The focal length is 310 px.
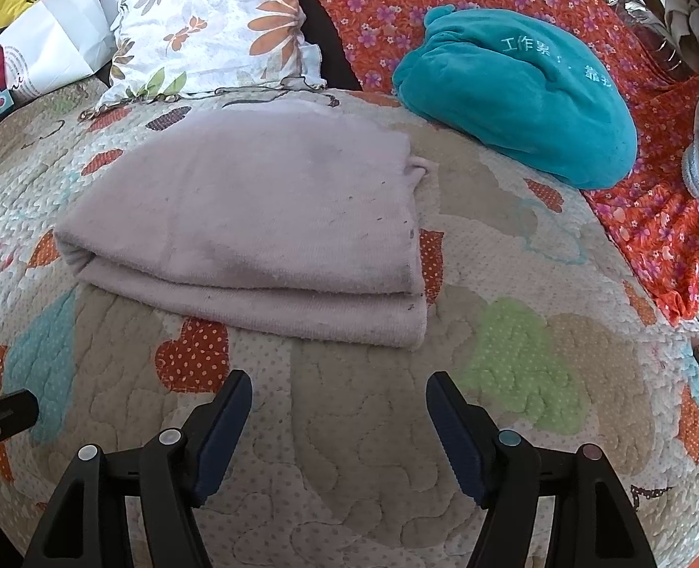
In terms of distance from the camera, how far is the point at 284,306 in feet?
0.474

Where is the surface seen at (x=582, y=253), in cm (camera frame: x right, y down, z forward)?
(23.9, -3.3, 25.0)

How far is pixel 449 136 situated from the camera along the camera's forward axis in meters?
0.355

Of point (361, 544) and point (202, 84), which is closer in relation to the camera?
point (361, 544)

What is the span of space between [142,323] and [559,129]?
46.4 cm

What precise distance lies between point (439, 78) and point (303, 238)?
1.085 ft

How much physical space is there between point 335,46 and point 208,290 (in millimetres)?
527

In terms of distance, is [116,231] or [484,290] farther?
[484,290]

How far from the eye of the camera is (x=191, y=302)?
14.3 centimetres

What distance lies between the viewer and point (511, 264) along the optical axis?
0.708 feet

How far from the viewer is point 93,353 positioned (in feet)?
0.392

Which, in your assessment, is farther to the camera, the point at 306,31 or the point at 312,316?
the point at 306,31

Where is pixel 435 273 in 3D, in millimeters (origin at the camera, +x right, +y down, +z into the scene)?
(56, -7, 195)

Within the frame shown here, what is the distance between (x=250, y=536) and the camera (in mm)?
85

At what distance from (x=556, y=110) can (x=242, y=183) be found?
383mm

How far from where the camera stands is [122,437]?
98 mm

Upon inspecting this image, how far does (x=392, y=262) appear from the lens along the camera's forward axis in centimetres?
13.0

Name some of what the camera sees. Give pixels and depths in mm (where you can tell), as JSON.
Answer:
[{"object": "pale pink cloth", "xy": [254, 228], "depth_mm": 146}, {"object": "orange floral sheet", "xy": [669, 228]}, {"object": "teal plush garment", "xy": [519, 114], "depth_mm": 299}]
